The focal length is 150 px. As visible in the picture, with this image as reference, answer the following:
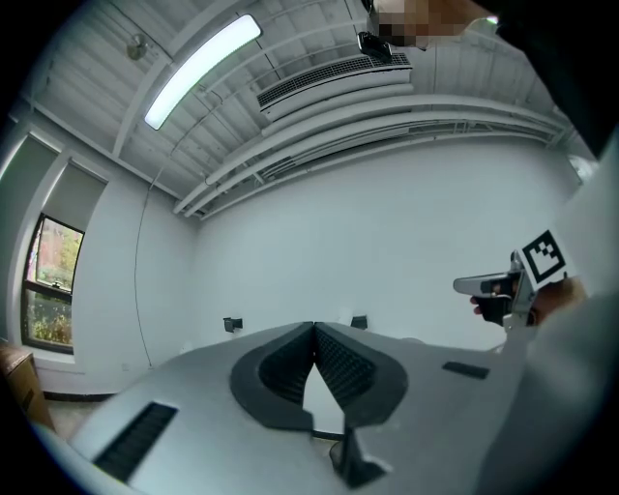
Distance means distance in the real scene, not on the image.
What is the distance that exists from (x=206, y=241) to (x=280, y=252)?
1.437 m

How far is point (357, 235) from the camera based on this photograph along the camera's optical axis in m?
1.094

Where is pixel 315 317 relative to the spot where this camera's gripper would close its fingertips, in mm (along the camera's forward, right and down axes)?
(906, 27, 464)

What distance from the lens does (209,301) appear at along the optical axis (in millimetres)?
1513

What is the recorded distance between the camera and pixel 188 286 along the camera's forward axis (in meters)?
1.711

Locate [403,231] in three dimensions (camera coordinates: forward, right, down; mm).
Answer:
(965, 681, -119)

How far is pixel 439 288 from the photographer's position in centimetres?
75.7

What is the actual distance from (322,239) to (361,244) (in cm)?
31.5

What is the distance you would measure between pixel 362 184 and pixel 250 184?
1490 millimetres

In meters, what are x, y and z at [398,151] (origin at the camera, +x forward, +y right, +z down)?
(1.176, 0.881, -0.970)

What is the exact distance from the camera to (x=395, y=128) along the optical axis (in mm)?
1023

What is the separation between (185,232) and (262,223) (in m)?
1.485

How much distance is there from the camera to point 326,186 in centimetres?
136.2

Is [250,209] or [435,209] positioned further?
[250,209]

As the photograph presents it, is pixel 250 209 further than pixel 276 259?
Yes

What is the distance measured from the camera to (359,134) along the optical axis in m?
1.136

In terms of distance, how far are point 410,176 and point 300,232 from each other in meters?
1.112

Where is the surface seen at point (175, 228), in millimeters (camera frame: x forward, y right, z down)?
(1716, -2033, -287)

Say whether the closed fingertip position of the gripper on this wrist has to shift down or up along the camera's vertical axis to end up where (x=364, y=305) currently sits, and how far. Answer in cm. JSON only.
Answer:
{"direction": "down", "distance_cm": 34.3}

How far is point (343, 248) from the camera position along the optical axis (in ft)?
3.614

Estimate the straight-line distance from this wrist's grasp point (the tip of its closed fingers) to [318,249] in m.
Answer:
1.071

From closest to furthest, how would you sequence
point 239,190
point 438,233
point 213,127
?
point 438,233 → point 213,127 → point 239,190

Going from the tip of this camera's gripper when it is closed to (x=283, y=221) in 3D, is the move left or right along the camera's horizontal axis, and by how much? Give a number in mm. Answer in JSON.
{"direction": "left", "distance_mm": 278}

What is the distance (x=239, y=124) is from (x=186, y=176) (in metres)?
1.150

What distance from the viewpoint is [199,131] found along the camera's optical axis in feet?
3.575

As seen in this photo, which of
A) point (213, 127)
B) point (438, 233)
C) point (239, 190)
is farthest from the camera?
point (239, 190)

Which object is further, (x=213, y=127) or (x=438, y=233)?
(x=213, y=127)
